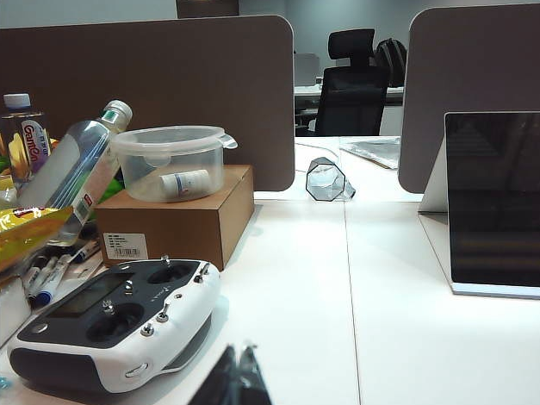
Pixel 473,41 has a depth from the camera of 64 cm.
Pixel 149,389 is at a depth of 34 cm.
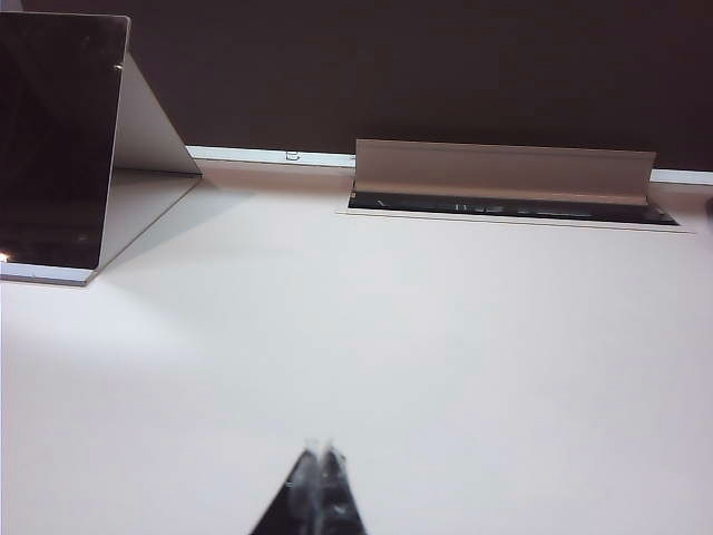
Pixel 220,463 has a depth from the camera of 27 cm.
Pixel 460,153 is at a depth of 63 cm.
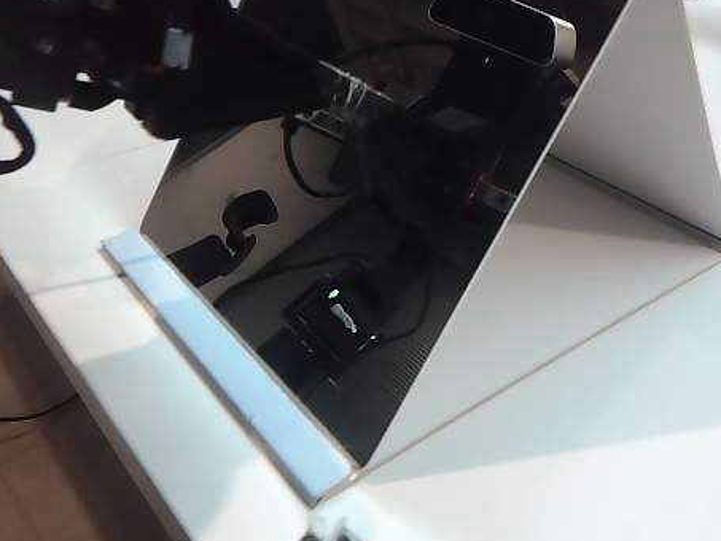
Pixel 637,311 has a depth from the camera of 32 cm.
Pixel 342,101 is at a depth of 28 cm.
